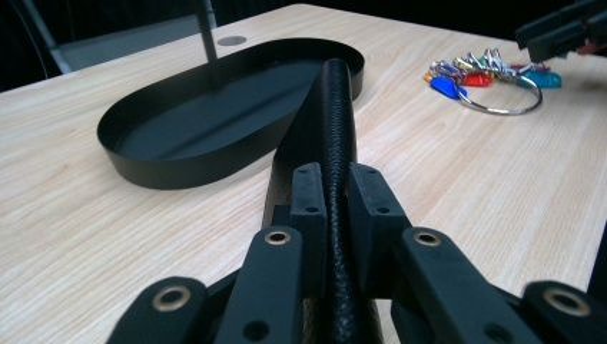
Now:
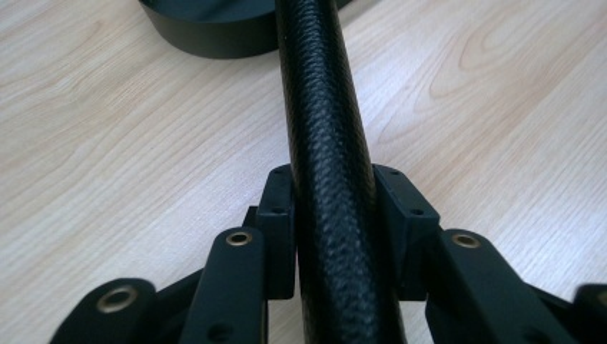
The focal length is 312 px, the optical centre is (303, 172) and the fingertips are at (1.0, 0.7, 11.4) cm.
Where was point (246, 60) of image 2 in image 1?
[189, 190]
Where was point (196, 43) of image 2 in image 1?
[150, 177]
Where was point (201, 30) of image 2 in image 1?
[157, 166]
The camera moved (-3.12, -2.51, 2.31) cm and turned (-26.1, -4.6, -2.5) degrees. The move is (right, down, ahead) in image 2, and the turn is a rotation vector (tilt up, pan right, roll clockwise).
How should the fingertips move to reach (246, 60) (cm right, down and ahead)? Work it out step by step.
In image 1: (189, 190)
Lens distortion: small
Without the rotation = (189, 190) rotated by (26.1, 4.6, 2.5) degrees = (211, 37)
Disparity in x = 211 - 246 = -35 px
Pixels from centre = 211 - 303 = -92 px
Depth = (focal length · move right - pixels from centre · move ahead) / disparity = (312 · (-3.12) - (-92) · 2.31) / (-35) = (-973.44 - (-212.52)) / (-35) = -760.92 / (-35) = 21.7 cm
Right of the camera = (x - centre x) · depth / focal length = (246 - 303) · 21.7 / 312 = -4.0 cm
Down from the camera = (y - centre y) · depth / focal length = (60 - 172) · 21.7 / 312 = -7.8 cm
Offset = (right, down, depth) - fingertips = (-4.0, -7.8, 21.7) - (1.0, 0.7, 11.4) = (-5.0, -8.5, 10.3) cm
Between the fingers? no
